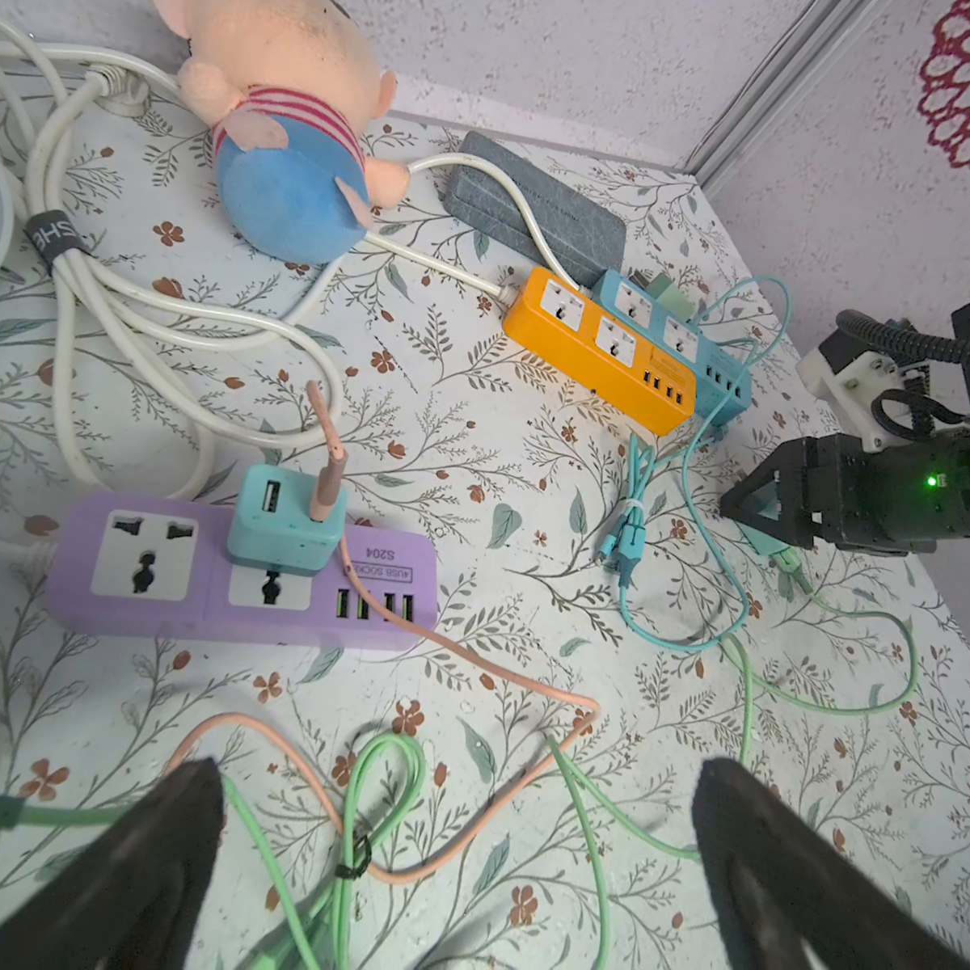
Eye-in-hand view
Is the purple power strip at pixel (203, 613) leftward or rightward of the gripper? I'd say left.
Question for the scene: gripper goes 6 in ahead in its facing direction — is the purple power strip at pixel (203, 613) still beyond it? no
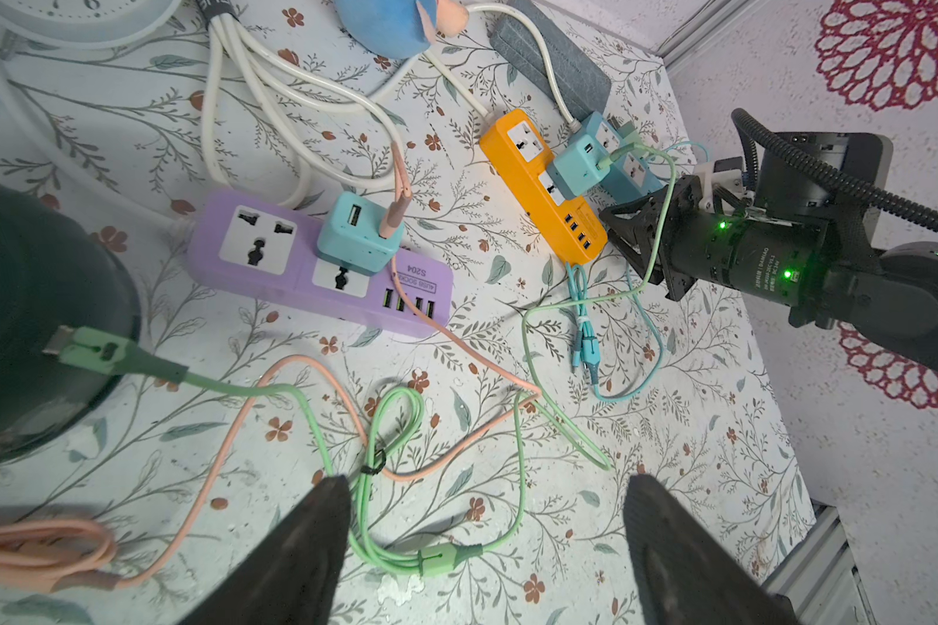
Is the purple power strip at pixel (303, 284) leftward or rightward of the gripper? I'd say left.
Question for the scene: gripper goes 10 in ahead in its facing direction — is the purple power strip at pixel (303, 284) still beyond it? no
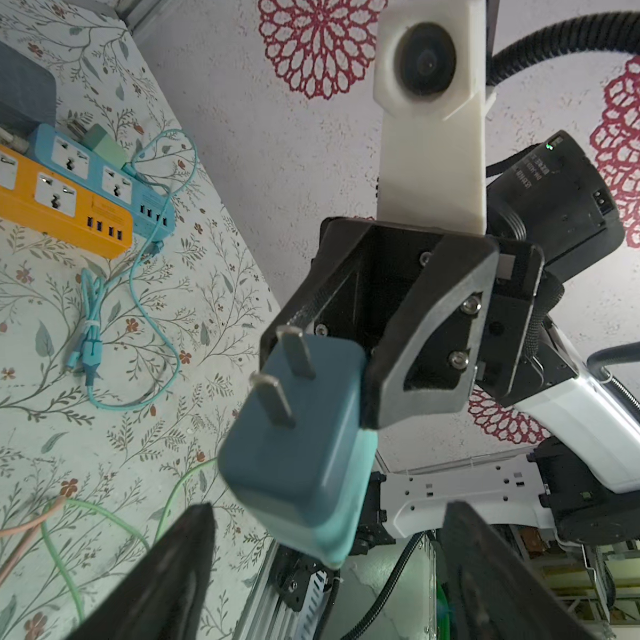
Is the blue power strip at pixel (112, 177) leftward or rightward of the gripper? I'd say left.
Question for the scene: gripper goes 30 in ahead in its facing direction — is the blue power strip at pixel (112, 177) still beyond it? no
